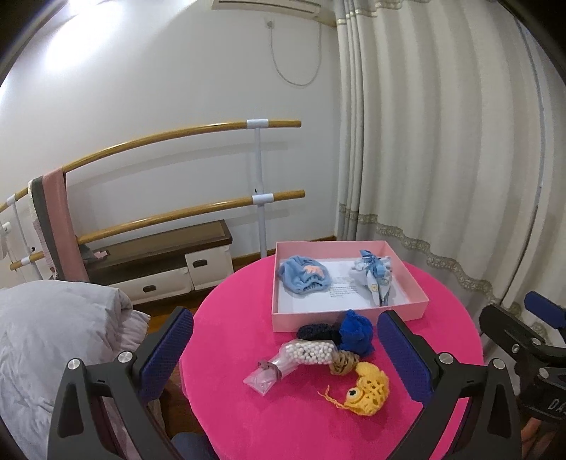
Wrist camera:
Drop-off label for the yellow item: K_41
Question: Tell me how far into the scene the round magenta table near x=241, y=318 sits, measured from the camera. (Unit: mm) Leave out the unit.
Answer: 398

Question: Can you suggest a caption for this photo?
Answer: A robot gripper reaches toward soft items on a bright pink round table.

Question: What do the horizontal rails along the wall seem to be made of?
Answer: Wood

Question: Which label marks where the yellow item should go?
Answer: The yellow item should go to K_41.

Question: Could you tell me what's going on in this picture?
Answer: A gripper with dark padded fingers is held over a round pink table with several soft items and an open pink box on it, in a room with wall-mounted rails and long pale curtains.

